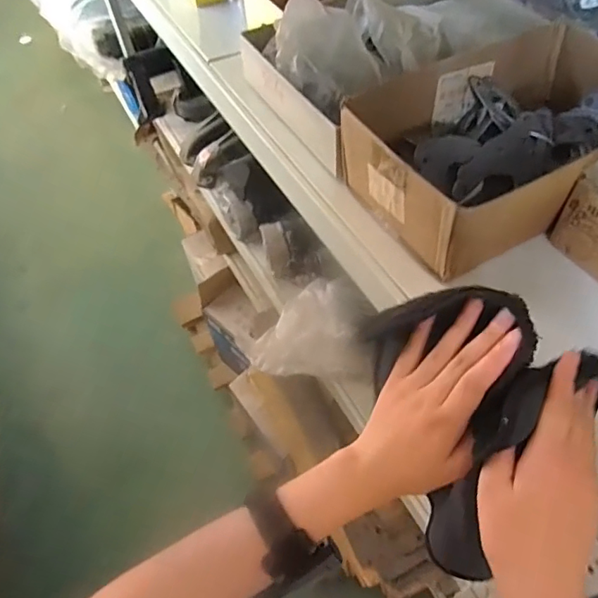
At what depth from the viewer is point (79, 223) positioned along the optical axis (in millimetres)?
2082

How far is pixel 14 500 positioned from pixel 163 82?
129.9 centimetres

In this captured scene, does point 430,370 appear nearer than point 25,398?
Yes

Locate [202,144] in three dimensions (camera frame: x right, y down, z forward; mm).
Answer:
(-205, -329, 1114)

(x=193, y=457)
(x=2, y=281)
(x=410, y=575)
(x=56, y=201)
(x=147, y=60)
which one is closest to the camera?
(x=410, y=575)

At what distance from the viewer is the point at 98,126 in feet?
7.855

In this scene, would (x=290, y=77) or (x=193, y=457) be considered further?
(x=193, y=457)

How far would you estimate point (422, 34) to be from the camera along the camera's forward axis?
1.893ft

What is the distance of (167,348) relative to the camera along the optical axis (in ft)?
6.001

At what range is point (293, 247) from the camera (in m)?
0.879

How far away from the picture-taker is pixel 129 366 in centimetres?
181.6

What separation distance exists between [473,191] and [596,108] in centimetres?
18.8

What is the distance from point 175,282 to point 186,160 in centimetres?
81.4

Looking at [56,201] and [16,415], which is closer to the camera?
[16,415]

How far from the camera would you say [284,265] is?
892 mm

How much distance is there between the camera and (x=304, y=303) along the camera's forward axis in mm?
849

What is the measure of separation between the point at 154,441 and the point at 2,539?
0.498m

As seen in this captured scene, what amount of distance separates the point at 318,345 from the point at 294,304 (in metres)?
0.090

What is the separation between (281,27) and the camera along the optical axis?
1.739 feet

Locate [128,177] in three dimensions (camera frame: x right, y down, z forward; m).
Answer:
(-0.712, -0.504, 2.182)

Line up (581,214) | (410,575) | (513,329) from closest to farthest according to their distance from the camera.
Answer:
(513,329)
(581,214)
(410,575)

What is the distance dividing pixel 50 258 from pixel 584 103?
1.899m

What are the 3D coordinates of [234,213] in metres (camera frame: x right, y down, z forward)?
(-0.121, -0.159, 0.970)
